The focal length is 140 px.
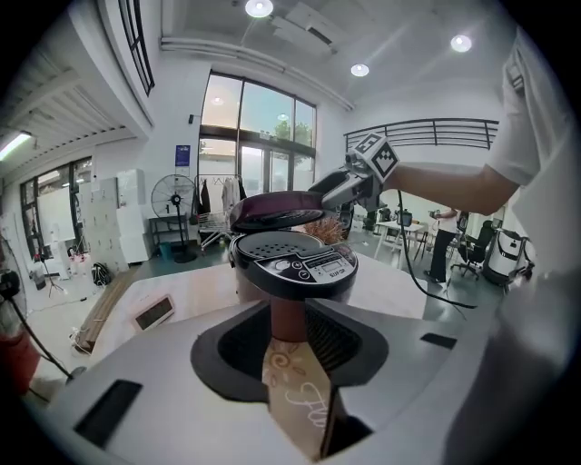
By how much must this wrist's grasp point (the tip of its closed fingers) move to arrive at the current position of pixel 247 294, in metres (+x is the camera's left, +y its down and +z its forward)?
(0.085, 0.066, 0.139)

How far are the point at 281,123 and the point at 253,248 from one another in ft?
14.887

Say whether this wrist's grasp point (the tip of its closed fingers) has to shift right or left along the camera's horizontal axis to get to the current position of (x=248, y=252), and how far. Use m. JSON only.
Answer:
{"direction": "left", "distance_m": 0.122}

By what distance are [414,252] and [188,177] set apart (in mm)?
5563

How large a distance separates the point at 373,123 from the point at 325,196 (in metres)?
5.793

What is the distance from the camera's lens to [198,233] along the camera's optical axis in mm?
2584

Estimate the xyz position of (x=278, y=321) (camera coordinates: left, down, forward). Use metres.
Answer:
(0.015, 0.153, 0.212)

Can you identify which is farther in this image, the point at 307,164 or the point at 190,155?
the point at 307,164

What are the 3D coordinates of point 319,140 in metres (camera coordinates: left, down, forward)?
(-1.108, -3.222, 4.140)

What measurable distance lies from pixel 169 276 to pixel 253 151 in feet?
12.057

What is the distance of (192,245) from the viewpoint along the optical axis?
2.694 m

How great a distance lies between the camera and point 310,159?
4.343 meters

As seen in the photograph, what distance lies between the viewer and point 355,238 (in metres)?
3.882

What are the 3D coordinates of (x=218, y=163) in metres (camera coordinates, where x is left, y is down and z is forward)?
(1.632, -1.658, 2.863)

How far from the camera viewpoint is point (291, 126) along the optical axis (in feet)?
12.030

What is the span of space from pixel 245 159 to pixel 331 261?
12.279 ft

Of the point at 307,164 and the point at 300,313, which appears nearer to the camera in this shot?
the point at 300,313

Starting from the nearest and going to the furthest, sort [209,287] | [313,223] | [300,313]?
[300,313]
[209,287]
[313,223]

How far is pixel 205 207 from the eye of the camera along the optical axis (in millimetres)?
2639

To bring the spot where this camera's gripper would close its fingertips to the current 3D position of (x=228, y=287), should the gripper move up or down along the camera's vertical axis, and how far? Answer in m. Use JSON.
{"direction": "down", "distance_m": 0.145}

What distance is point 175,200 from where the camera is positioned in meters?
1.826

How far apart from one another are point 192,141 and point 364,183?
3.441 m

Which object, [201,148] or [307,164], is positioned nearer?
[201,148]

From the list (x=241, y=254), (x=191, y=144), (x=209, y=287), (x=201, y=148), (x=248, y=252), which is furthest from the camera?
(x=201, y=148)

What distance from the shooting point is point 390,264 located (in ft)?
7.223

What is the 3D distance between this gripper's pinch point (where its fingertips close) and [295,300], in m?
0.088

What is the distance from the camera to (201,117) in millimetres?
2162
